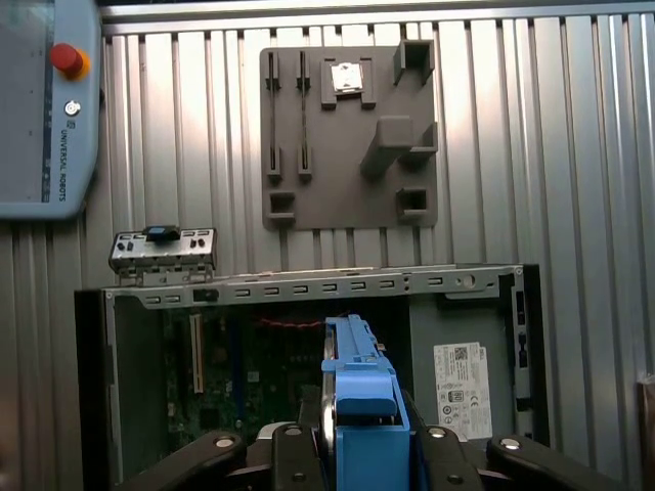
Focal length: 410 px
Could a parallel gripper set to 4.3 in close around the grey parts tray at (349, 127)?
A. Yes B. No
B. No
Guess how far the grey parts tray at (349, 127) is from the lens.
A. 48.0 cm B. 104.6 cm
A. 48.0 cm
